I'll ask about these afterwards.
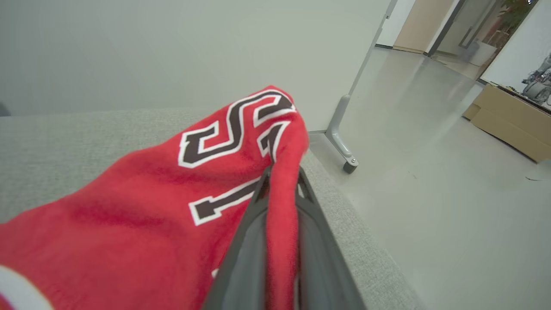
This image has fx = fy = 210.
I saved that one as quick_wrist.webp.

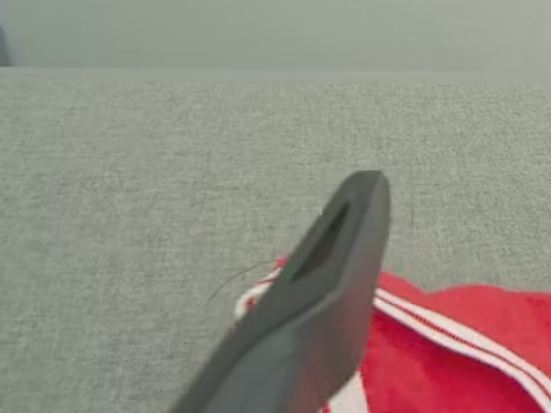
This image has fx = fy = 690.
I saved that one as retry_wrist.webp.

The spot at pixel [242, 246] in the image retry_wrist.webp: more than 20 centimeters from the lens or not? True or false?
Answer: True
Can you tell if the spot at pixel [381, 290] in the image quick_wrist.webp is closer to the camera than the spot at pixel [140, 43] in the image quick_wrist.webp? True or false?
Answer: True
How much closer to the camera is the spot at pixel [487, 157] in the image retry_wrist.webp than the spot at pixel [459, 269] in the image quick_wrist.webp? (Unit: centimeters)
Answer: 29.8 centimeters
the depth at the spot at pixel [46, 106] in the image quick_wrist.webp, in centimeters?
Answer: 45.9 centimeters
